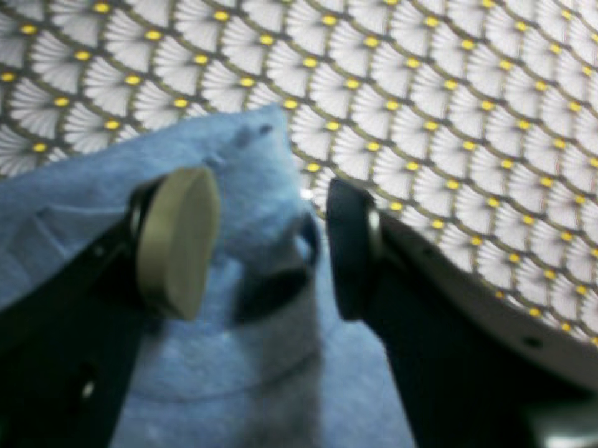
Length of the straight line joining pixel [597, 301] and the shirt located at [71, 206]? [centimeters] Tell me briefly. Straight-line distance, pixel [597, 301] to the shirt located at [71, 206]: 31.7 cm.
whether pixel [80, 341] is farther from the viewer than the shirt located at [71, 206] No
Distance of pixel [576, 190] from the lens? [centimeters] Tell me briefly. In camera coordinates, pixel [576, 190] has a depth of 23.0 cm.
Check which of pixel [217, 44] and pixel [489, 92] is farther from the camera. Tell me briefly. Checking pixel [217, 44] against pixel [489, 92], the farther from the camera turns out to be pixel [489, 92].
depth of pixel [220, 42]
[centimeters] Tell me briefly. The estimated depth of pixel [220, 42] from the camera is 18.2 cm.
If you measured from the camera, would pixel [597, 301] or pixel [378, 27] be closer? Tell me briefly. The nearer to the camera, of pixel [597, 301] and pixel [378, 27], is pixel [378, 27].
